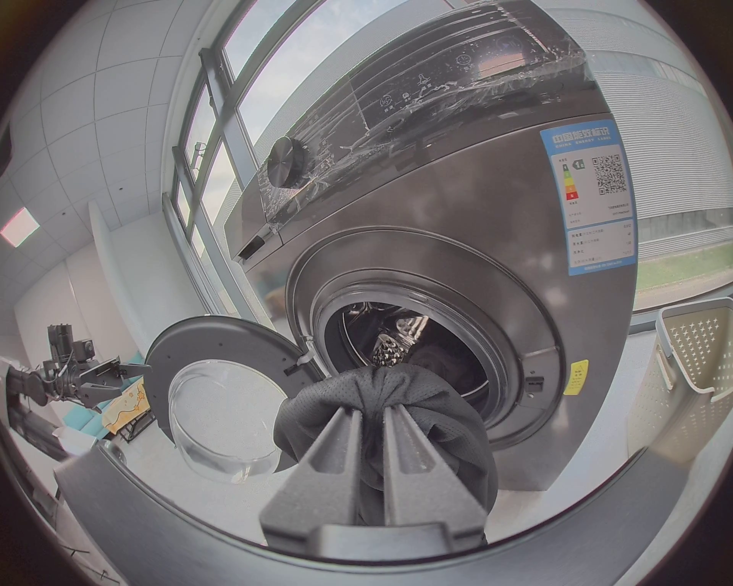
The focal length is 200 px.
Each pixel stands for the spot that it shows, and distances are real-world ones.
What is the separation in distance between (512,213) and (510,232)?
15 mm

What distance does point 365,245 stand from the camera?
211 millimetres

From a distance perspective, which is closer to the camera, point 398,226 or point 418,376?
point 418,376

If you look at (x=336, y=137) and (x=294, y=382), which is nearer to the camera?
(x=336, y=137)

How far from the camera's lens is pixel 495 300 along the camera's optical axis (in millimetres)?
164

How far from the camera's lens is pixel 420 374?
0.09 m

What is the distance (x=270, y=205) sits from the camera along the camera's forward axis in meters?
0.24

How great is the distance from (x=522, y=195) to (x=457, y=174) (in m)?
0.05

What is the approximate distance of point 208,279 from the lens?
287.3 centimetres

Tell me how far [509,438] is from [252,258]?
0.56 meters

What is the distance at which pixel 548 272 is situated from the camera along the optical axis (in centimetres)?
12.4

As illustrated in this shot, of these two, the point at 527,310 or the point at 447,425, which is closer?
the point at 447,425

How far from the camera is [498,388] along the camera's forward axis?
0.668 ft

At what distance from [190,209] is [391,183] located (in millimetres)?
3244

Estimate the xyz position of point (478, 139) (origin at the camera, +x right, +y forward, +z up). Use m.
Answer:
(0.080, 0.108, 0.109)

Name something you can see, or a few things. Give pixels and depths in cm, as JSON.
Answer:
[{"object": "garment", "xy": [366, 386], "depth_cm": 7.4}]

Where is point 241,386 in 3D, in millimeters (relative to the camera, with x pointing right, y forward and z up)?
(-246, 325, -185)

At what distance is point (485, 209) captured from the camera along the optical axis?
0.13 meters
